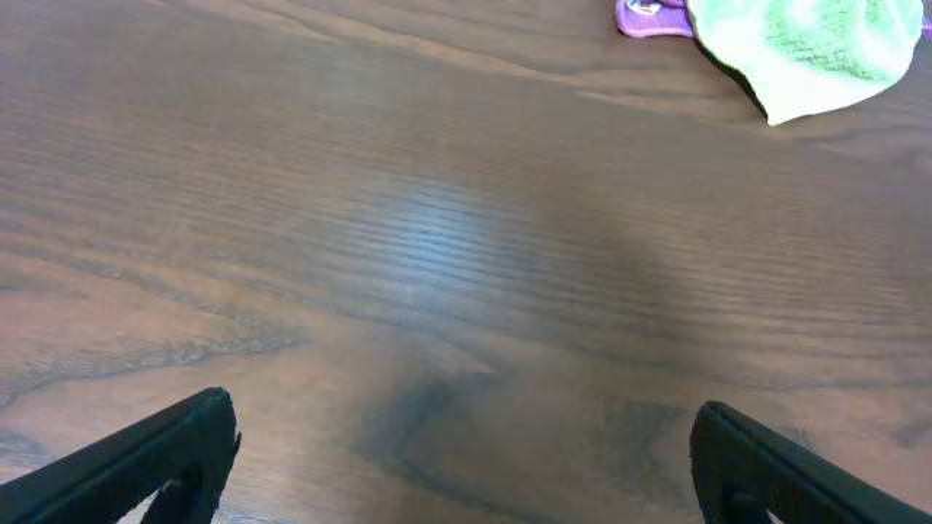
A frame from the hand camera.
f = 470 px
whats the distance to the cloth located at x=820, y=51 from the gripper fingers
a) 120.3cm
b) 65.9cm
c) 219.6cm
d) 36.1cm
-> d
